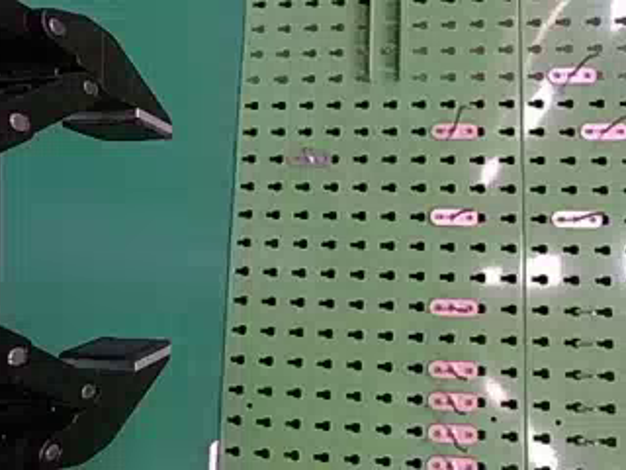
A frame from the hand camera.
[request] Depth to the spot at 308,192, please.
[reply] I'd say 709 millimetres.
[request] Estimate how far from the lens the spot at 362,373 is.
[reply] Roughly 652 millimetres.
[request] What's the range from the camera to the spot at 458,277?
[reply] It's about 647 millimetres away.
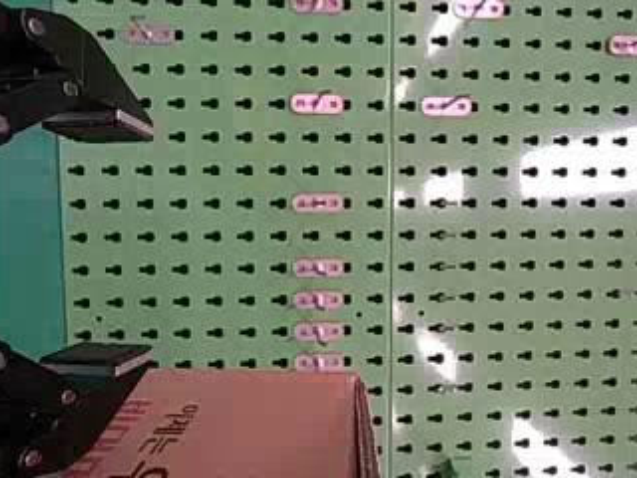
[request] Depth to the spot at 512,76, please.
[reply] I'd say 632 millimetres.
[request] Estimate how far from the lens the spot at 18,325 is.
[reply] Roughly 630 millimetres.
[request] What's the range from the camera to the spot at 367,243?
[reply] It's about 644 millimetres away.
